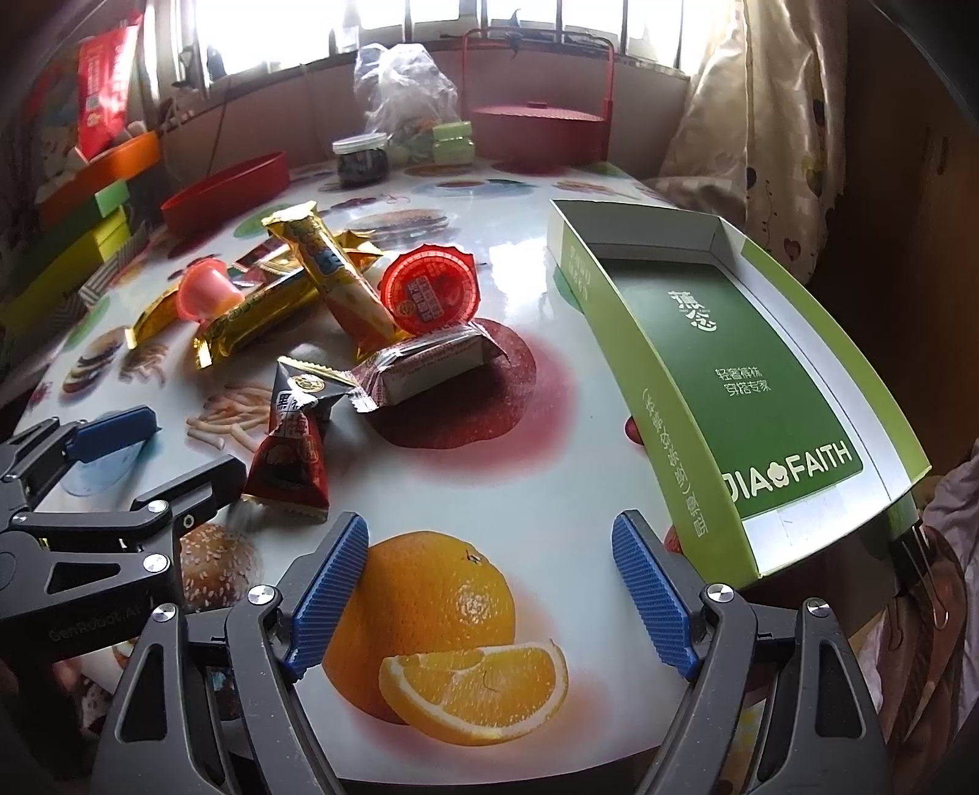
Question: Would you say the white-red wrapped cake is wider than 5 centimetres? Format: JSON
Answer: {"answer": false}

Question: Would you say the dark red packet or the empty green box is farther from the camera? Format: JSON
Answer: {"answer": "empty green box"}

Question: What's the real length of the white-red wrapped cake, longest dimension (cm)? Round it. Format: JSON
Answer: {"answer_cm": 6}

